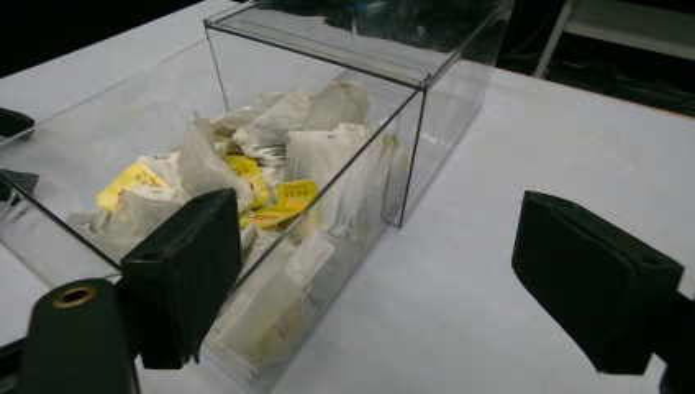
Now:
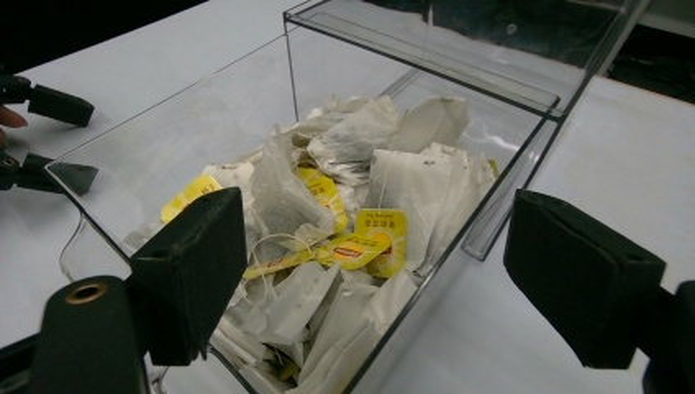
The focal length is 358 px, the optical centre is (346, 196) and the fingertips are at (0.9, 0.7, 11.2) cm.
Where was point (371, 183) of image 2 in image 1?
[287, 160]
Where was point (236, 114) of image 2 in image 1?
[169, 113]
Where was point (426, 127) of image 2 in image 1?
[333, 109]
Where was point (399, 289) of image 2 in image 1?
[311, 244]
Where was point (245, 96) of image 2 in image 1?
[176, 97]
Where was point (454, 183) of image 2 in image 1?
[355, 152]
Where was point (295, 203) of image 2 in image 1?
[217, 178]
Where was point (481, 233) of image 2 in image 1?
[396, 202]
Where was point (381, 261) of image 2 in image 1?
[300, 227]
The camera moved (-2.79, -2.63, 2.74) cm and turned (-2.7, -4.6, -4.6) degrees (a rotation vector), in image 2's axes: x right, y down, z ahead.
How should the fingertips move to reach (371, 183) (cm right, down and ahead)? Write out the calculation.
Same point in image 1: (287, 160)
Lens distortion: small
Without the rotation = (287, 160) rotated by (2.7, 4.6, 4.6) degrees = (320, 140)
Parallax in x = 320 - 371 = -51 px
Pixels from centre = 320 - 346 = -26 px
Depth = (focal length · move right - pixels from centre · move ahead) / parallax = (358 · (-2.79) - (-26) · 2.74) / (-51) = (-998.82 - (-71.24)) / (-51) = -927.58 / (-51) = 18.2 cm
Right of the camera = (x - centre x) · depth / focal length = (371 - 346) · 18.2 / 358 = 1.3 cm
Down from the camera = (y - centre y) · depth / focal length = (183 - 196) · 18.2 / 358 = -0.7 cm
Offset = (right, down, depth) - fingertips = (1.3, -0.7, 18.2) - (0.9, 0.7, 11.2) = (0.4, -1.4, 7.0) cm
Between the fingers? no
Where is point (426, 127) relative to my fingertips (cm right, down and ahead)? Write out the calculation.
Same point in image 1: (333, 109)
Lens distortion: small
Without the rotation = (333, 109) rotated by (2.7, 4.6, 4.6) degrees = (370, 91)
Parallax in x = 370 - 426 = -56 px
Pixels from centre = 370 - 346 = 24 px
Depth = (focal length · move right - pixels from centre · move ahead) / parallax = (358 · (-2.79) - 24 · 2.74) / (-56) = (-998.82 - 65.76) / (-56) = -1064.58 / (-56) = 19.0 cm
Right of the camera = (x - centre x) · depth / focal length = (426 - 346) · 19.0 / 358 = 4.2 cm
Down from the camera = (y - centre y) · depth / focal length = (127 - 196) · 19.0 / 358 = -3.7 cm
Offset = (right, down, depth) - fingertips = (4.2, -3.7, 19.0) - (0.9, 0.7, 11.2) = (3.3, -4.4, 7.8) cm
Between the fingers? no
